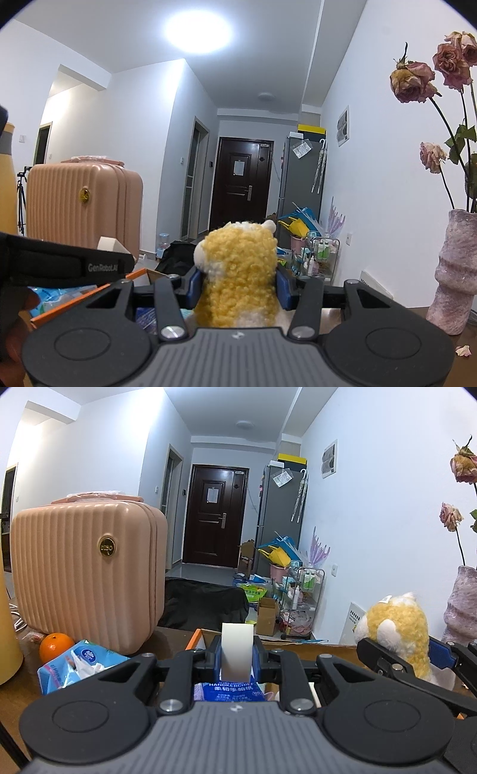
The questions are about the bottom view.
Of the blue handkerchief tissue pack at <230, 690> and the spot at pixel <381, 571>, which has the smaller depth? Answer: The blue handkerchief tissue pack at <230, 690>.
Of the blue tissue packet at <78, 659> and the white sponge block at <237, 650>, which has the smaller depth? Answer: The white sponge block.
Of the spot at pixel <299, 504> and the pink suitcase at <86, 571>, which has the smaller depth? Answer: The pink suitcase at <86, 571>.
Of the spot at pixel <244, 549> and the orange-rimmed box at <192, 639>, which has the smaller depth? Answer: The orange-rimmed box at <192, 639>.
Of the spot at pixel <259, 437> and the orange at <55, 646>, which has the smaller depth? Answer: The orange at <55, 646>.
Of the spot at pixel <267, 633> and the spot at pixel <302, 737>, which has the smaller depth? Answer: The spot at pixel <302, 737>.
The blue tissue packet at <78, 659> is how far from the blue handkerchief tissue pack at <230, 690> (m)? Round it. Answer: Roughly 0.17 meters.
